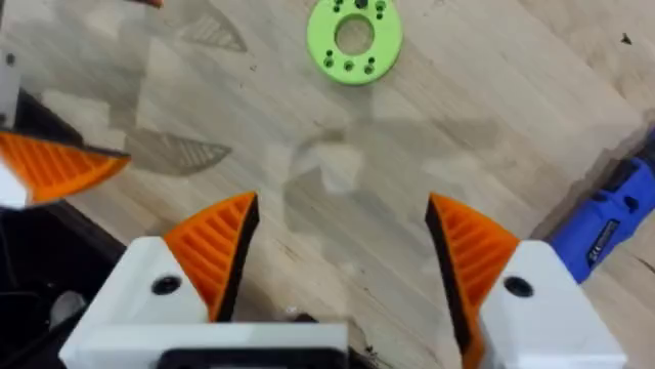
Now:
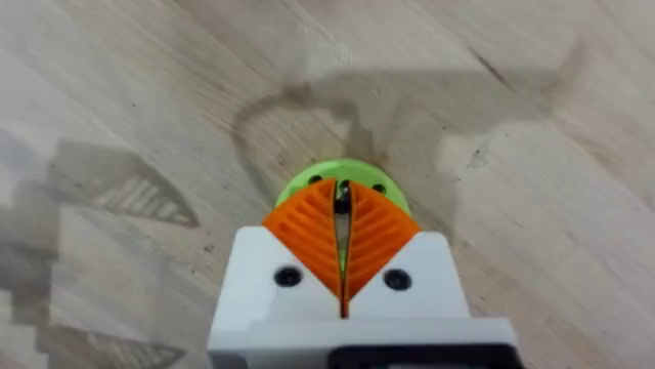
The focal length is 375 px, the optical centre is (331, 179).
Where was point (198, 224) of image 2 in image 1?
[246, 50]
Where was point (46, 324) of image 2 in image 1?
[133, 128]
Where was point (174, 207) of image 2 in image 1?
[230, 37]
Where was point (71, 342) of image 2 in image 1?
[150, 142]
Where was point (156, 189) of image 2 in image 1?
[218, 24]
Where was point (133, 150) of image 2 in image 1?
out of view
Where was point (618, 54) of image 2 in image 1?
out of view
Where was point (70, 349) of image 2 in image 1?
[149, 146]
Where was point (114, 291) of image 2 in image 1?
[183, 102]
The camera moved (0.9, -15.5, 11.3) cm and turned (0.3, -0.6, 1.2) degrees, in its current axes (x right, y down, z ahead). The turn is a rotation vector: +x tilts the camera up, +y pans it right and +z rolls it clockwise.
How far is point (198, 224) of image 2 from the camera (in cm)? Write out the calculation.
Same point in image 1: (246, 50)
Lens distortion: small
Without the rotation = (246, 50) rotated by (-0.3, 0.6, -1.2) degrees = (248, 54)
Disparity in y = 54 − 224 = -170 px
Pixels from centre = 54 − 179 = -125 px
Depth = (focal length × move down − pixels from centre × move ahead) / disparity = (375 × (-15.5) − (-125) × 11.3) / (-170) = (-5812.5 − (-1412.5)) / (-170) = -4400 / (-170) = 25.9 cm
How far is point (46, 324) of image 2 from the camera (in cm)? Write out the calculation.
Same point in image 1: (133, 128)
Lens distortion: small
Without the rotation = (133, 128) rotated by (-0.3, 0.6, -1.2) degrees = (137, 134)
Disparity in y = 134 − 324 = -190 px
Pixels from centre = 134 − 179 = -45 px
Depth = (focal length × move down − pixels from centre × move ahead) / disparity = (375 × (-15.5) − (-45) × 11.3) / (-190) = (-5812.5 − (-508.5)) / (-190) = -5304 / (-190) = 27.9 cm
